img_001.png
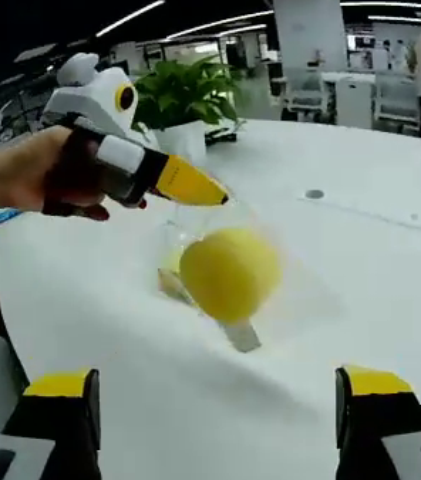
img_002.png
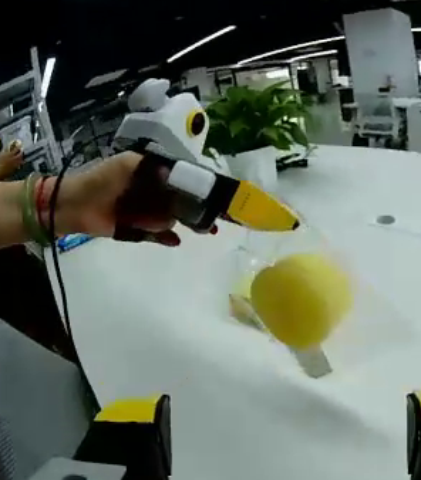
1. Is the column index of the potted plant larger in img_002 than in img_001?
yes
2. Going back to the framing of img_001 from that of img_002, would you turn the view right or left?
right
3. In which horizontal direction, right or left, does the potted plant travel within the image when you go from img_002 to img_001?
left
